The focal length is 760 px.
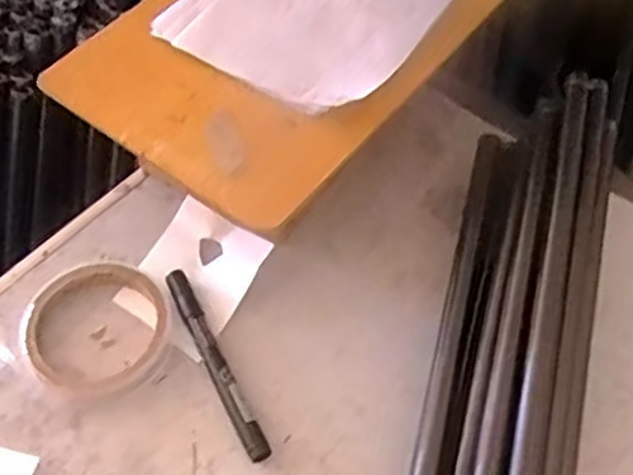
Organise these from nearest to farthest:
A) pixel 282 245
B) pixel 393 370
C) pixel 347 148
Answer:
pixel 347 148
pixel 393 370
pixel 282 245

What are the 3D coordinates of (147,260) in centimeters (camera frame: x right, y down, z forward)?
(-11.8, 1.6, 53.1)

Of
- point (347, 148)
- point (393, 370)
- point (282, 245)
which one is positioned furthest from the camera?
point (282, 245)

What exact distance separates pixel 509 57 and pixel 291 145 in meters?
0.430

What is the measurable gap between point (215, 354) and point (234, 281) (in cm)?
5.8

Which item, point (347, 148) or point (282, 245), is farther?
point (282, 245)

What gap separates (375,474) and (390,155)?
0.826 ft

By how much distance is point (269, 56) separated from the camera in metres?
0.488

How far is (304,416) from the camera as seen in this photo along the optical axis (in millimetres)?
474

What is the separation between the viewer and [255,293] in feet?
1.697

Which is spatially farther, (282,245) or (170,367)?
(282,245)

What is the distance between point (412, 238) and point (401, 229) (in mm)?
10

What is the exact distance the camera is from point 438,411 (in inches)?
16.44

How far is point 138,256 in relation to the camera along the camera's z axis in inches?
21.41

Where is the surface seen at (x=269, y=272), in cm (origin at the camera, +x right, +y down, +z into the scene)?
(-3.3, 2.5, 52.7)

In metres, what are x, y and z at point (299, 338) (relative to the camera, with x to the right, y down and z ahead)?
(-0.011, 0.067, 0.504)

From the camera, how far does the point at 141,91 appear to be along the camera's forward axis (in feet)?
1.552

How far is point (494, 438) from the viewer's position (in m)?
0.394

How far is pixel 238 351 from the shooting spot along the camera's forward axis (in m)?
0.493

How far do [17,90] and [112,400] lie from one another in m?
0.384

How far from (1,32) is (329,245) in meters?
0.455

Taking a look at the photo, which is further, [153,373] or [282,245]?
[282,245]

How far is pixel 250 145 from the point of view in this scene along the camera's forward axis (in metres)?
0.450
